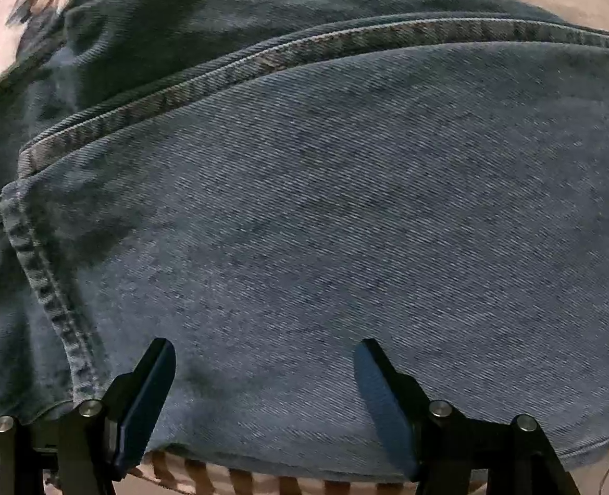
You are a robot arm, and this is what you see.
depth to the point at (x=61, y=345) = 20 cm
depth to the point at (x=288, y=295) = 17 cm
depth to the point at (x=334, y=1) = 13 cm
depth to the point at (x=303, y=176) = 16 cm
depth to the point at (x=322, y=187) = 16 cm
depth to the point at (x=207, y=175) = 17 cm
